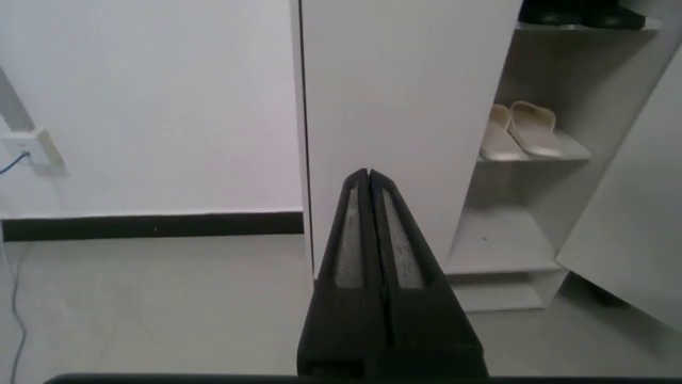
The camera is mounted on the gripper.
Where along the depth axis is point (651, 118), counting from the camera?
0.428 m

Where along the depth axis is point (539, 319), counting from the camera?
0.691 m

Where along the depth axis is point (232, 146), counting from the camera?
0.690 m

Where along the depth axis is point (617, 216), counting from the camera?
0.509 m

Where along the depth axis is point (93, 227), counting from the camera?
0.771 m

